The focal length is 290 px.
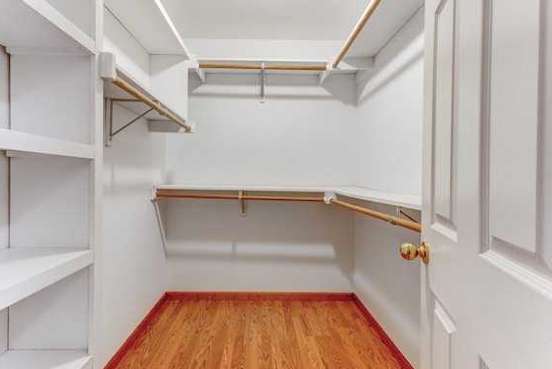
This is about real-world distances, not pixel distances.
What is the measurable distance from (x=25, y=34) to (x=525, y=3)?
3.20 ft

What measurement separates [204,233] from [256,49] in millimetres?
1593

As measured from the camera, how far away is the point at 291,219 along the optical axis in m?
2.45

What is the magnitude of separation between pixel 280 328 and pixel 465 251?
167 centimetres

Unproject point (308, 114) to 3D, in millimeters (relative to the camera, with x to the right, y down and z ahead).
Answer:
(269, -598, 2445)

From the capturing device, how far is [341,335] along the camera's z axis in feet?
6.31

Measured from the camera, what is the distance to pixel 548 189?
363 mm

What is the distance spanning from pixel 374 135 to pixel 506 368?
1833 millimetres

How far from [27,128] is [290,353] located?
166 centimetres

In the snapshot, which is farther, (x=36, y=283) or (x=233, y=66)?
(x=233, y=66)

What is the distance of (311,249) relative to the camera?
97.2 inches

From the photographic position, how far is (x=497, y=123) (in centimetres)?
46

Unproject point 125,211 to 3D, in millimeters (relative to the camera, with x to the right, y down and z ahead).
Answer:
(-887, 158, 1655)

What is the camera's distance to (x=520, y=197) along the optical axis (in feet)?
1.35

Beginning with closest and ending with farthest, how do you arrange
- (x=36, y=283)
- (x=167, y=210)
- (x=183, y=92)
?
(x=36, y=283) < (x=183, y=92) < (x=167, y=210)

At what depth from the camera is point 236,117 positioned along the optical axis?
240 cm

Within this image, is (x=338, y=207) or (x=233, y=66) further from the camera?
(x=338, y=207)

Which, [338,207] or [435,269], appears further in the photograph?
[338,207]

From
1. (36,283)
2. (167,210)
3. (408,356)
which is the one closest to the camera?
(36,283)

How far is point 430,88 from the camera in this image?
2.45 ft

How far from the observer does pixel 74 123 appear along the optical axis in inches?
28.8

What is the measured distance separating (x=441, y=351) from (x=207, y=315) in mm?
1799

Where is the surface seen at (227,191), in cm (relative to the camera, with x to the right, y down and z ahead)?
(-40, 6, 235)
